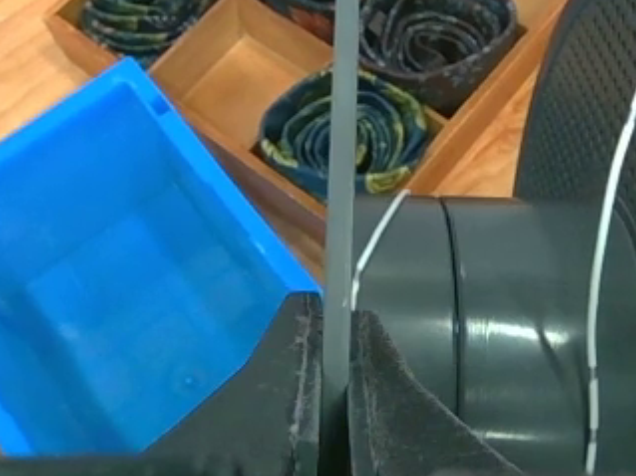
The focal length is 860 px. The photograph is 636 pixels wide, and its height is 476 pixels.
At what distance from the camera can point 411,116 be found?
48.6 cm

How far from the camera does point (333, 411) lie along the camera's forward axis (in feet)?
0.324

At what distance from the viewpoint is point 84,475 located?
0.113ft

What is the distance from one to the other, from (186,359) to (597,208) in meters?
0.345

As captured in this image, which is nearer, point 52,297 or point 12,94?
point 52,297

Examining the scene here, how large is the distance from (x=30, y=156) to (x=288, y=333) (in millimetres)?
353

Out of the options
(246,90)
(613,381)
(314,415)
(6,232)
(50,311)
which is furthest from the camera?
(246,90)

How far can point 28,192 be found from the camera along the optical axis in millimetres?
461

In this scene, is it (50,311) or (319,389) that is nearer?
(319,389)

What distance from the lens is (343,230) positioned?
118 millimetres

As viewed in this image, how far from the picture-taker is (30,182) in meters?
0.457

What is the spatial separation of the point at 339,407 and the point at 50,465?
0.220 feet

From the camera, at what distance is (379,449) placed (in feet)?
0.278

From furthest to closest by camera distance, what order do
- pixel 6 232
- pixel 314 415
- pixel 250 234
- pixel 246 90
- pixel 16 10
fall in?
1. pixel 16 10
2. pixel 246 90
3. pixel 6 232
4. pixel 250 234
5. pixel 314 415

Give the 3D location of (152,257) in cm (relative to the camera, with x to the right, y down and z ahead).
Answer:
(-9.9, 1.2, 52.3)

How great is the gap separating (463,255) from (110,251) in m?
0.384

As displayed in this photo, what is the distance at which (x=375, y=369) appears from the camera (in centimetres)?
10.9

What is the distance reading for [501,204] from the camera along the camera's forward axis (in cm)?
19.4

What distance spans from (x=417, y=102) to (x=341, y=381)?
394 millimetres

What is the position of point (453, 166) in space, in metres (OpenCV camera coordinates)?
(0.083, -0.044, 0.525)

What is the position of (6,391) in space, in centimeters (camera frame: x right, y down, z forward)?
(-14.2, 7.0, 40.0)

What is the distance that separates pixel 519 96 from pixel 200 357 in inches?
10.10

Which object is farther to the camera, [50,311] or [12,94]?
[12,94]
